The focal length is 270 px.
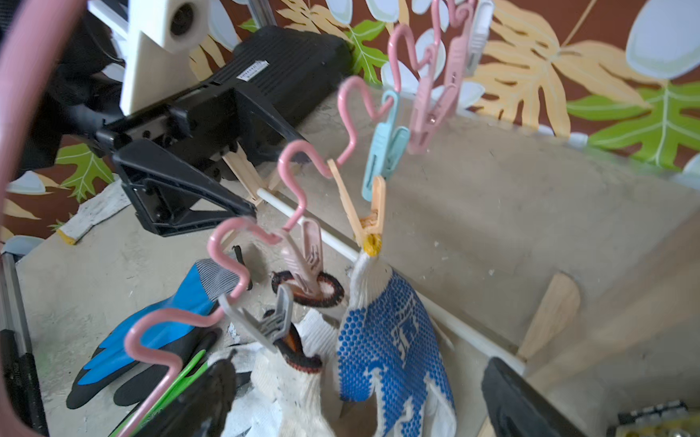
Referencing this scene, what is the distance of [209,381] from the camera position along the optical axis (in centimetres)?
8.2

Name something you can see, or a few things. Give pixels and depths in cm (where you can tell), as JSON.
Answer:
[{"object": "blue-dotted white glove", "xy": [389, 342], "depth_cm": 18.8}, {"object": "peach clip", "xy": [379, 201]}]

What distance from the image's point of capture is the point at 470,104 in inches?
19.39

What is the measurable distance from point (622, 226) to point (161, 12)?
0.47 meters

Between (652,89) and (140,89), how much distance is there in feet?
1.72

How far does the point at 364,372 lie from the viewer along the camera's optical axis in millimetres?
182

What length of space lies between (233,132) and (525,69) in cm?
41.7

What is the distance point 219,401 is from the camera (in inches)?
3.39

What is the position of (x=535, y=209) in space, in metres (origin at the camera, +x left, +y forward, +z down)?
(-0.243, 0.347, -0.011)

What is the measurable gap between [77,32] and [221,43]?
0.58 m

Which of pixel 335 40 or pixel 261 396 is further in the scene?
pixel 335 40

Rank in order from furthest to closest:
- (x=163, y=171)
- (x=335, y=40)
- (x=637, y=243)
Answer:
(x=335, y=40) > (x=637, y=243) > (x=163, y=171)

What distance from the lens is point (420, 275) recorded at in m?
0.33

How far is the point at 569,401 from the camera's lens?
0.790 ft

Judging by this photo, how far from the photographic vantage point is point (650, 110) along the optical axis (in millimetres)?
330

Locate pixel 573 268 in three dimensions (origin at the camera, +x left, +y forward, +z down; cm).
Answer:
(-25.5, 29.9, 5.3)

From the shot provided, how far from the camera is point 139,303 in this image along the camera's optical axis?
41.0cm

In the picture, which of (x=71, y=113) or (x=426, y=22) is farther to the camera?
(x=426, y=22)
